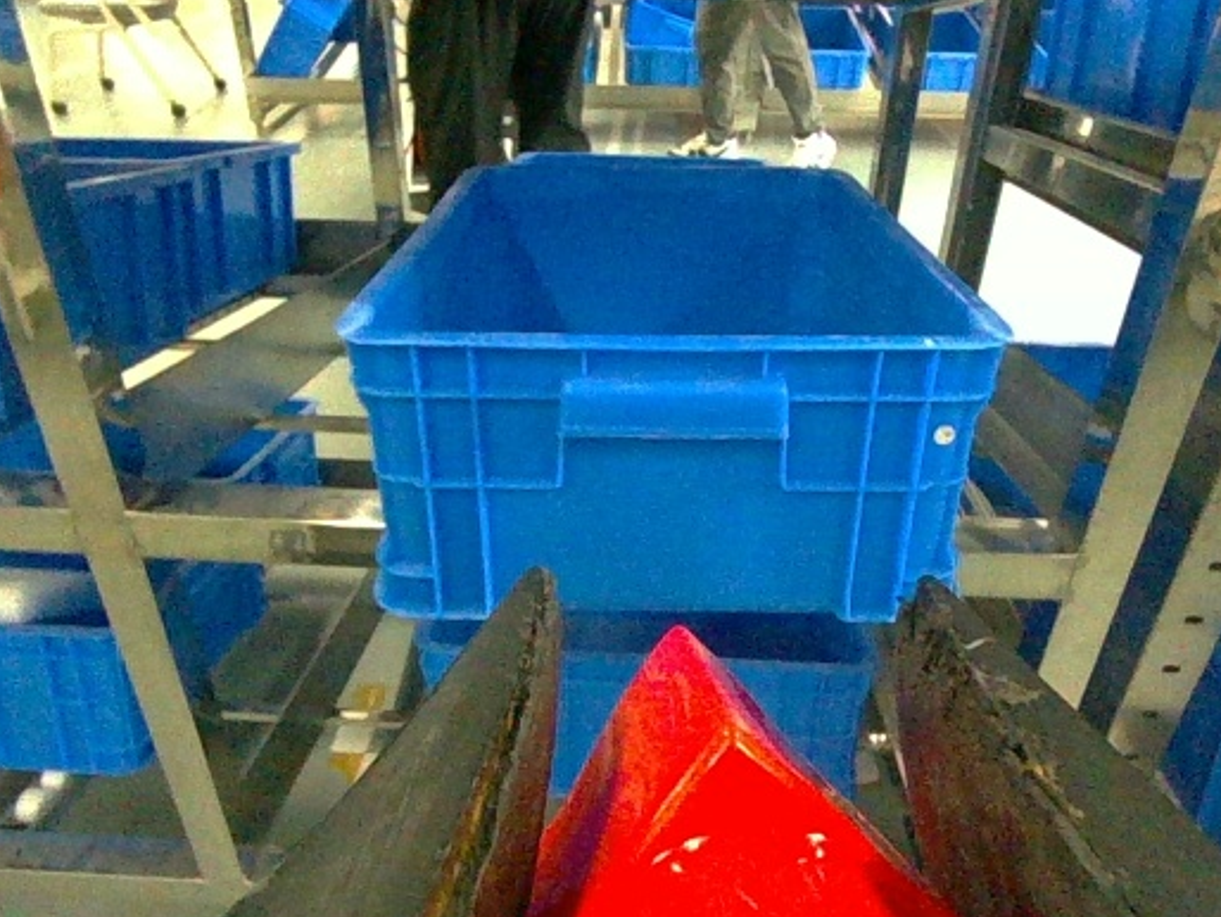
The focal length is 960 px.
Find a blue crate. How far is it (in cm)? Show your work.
Location: (678, 383)
Edge pixels: (357, 385), (991, 388)
Size in the image = √((991 − 357)² + (388 − 385)²) = 634 px
Real size ≈ 30.7 cm
Depth = focal length × real size / size in the image = 960 × 30.7 / 634 = 46.5 cm
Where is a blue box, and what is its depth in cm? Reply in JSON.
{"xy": [34, 697], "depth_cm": 89.2}
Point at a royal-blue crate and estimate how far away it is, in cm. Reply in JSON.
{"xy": [188, 224], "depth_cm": 96.8}
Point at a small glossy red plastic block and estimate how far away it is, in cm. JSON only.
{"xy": [694, 835], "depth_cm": 7.4}
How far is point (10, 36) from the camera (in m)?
0.51
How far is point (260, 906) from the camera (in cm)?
6.0
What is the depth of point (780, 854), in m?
0.07
